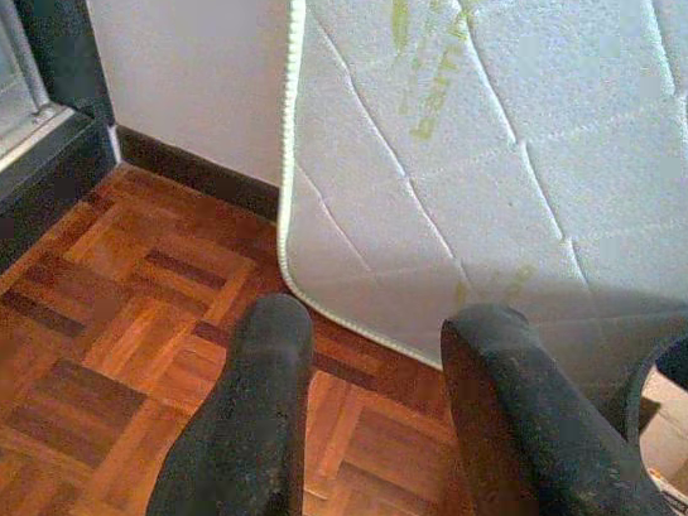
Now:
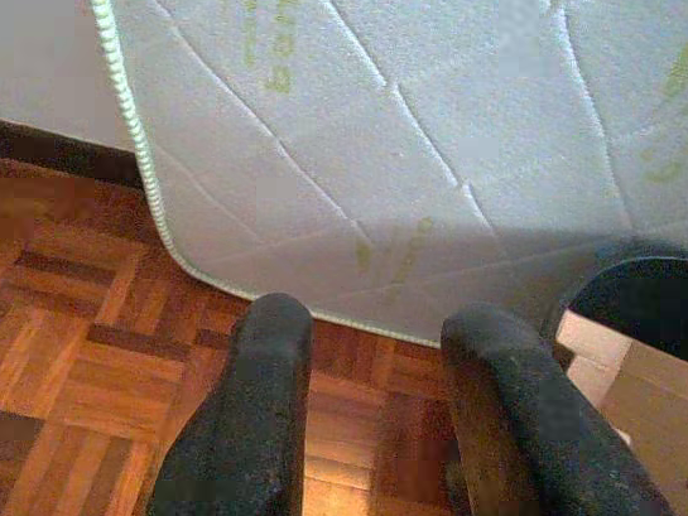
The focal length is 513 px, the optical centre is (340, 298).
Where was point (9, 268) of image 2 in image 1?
[139, 261]
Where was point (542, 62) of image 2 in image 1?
[659, 138]
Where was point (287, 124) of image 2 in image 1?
[420, 165]
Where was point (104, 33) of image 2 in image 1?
[289, 75]
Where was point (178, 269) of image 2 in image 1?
[282, 286]
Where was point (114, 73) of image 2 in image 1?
[286, 107]
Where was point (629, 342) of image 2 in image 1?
out of view
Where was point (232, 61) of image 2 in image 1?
[388, 108]
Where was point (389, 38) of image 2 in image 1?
[526, 104]
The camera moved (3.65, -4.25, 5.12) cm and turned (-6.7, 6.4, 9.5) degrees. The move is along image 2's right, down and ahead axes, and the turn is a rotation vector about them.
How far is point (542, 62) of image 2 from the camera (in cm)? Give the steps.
In image 1: (659, 138)
Lens distortion: small
Without the rotation = (659, 138) rotated by (6.7, -6.4, -9.5) degrees = (563, 35)
Parallax in y = 35 - 62 = -27 px
Pixels from centre = 35 - 298 = -263 px
Depth = (focal length * move down - pixels from centre * move ahead) / parallax = (513 * (-4.25) - (-263) * 5.12) / (-27) = (-2180.25 - (-1346.56)) / (-27) = -833.69 / (-27) = 30.9 cm
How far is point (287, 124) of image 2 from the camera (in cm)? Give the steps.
In image 1: (420, 165)
Lens distortion: small
Without the rotation = (420, 165) rotated by (6.7, -6.4, -9.5) degrees = (336, 93)
Parallax in x = 336 - 287 = 49 px
Pixels from centre = 336 - 340 = -4 px
Depth = (focal length * move right - pixels from centre * move ahead) / parallax = (513 * 3.65 - (-4) * 5.12) / 49 = (1872.45 - (-20.48)) / 49 = 1892.93 / 49 = 38.6 cm
